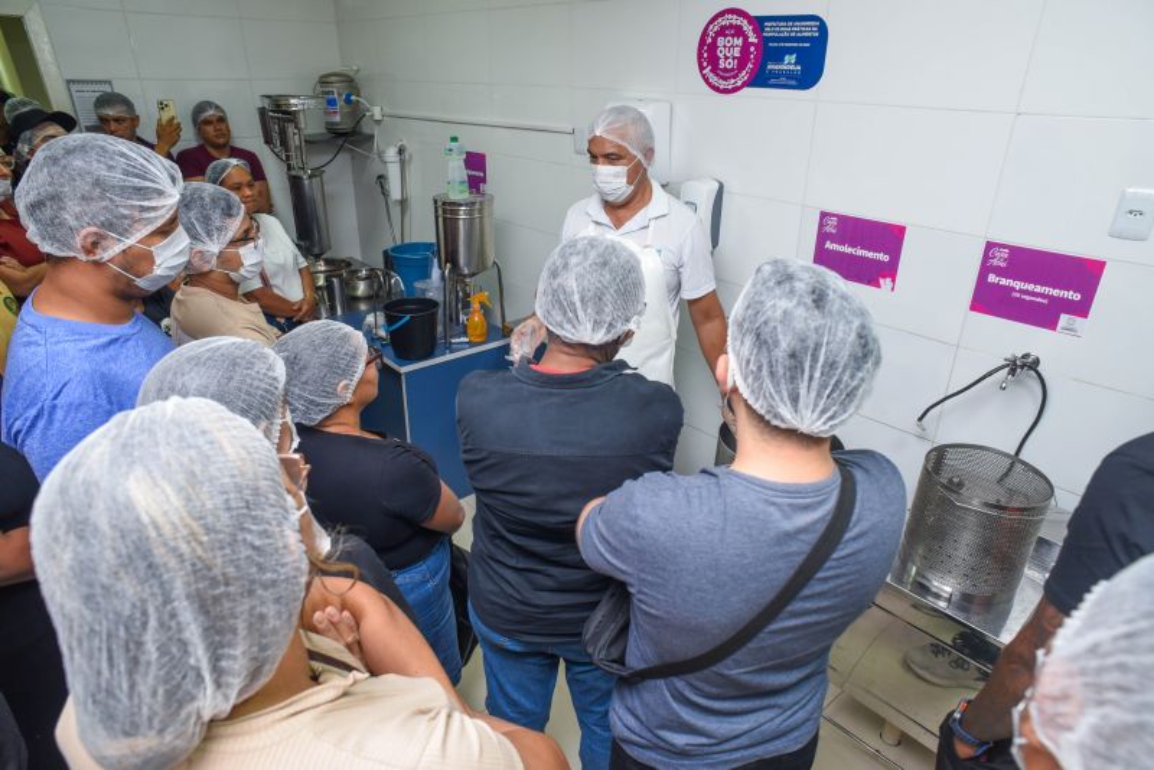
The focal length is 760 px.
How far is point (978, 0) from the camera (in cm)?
147.2
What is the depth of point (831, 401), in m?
0.92
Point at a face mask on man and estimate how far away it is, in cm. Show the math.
Position in the image: (162, 261)
Opposite edges: (134, 283), (188, 240)
Apparent size = sqrt((188 - 134)**2 + (283 - 240)**2) = 69 px
Actual size ~ 12.7 cm
Depth = focal length * actual size / apparent size = 760 * 12.7 / 69 = 139.9 cm
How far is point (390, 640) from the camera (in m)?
0.97
